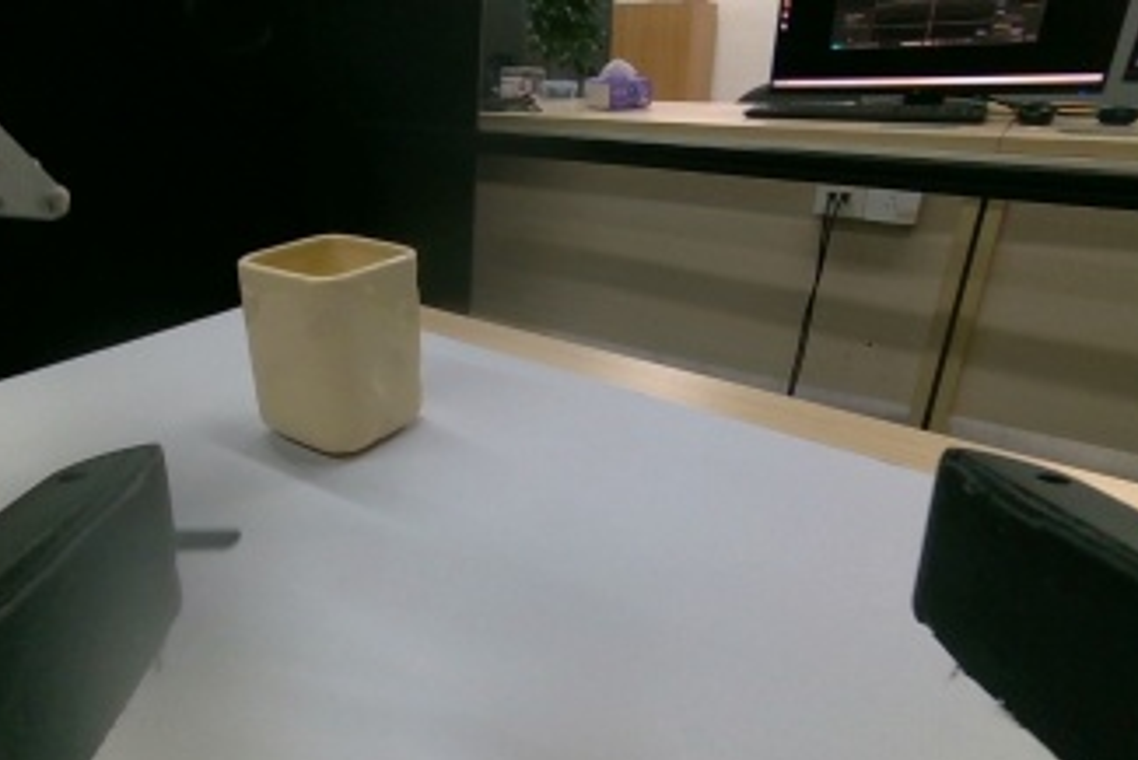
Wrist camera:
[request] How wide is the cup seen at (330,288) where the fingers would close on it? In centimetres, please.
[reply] Something like 10.0 cm.
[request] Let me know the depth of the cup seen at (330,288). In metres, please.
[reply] 0.398 m from the camera.
